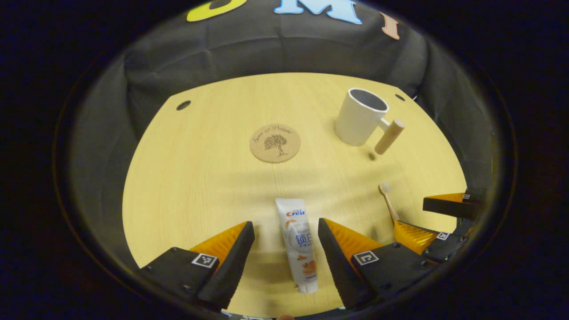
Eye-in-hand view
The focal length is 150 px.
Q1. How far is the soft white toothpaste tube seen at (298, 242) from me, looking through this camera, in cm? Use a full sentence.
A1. From the viewpoint of this photo, the soft white toothpaste tube seen at (298, 242) is 14.6cm away.

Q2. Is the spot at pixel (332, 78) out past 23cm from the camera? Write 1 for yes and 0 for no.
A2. 1

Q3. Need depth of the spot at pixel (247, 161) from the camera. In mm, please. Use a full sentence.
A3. From the viewpoint of this photo, the spot at pixel (247, 161) is 241mm away.

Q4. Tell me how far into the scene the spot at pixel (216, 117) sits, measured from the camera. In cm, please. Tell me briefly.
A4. The depth of the spot at pixel (216, 117) is 30.9cm.

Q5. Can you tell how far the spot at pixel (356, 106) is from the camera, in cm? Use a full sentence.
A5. The z-distance from the camera to the spot at pixel (356, 106) is 19.3cm.

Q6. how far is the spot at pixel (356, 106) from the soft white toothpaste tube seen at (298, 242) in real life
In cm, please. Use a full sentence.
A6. A straight line from the soft white toothpaste tube seen at (298, 242) to the spot at pixel (356, 106) would be 23.9cm long.

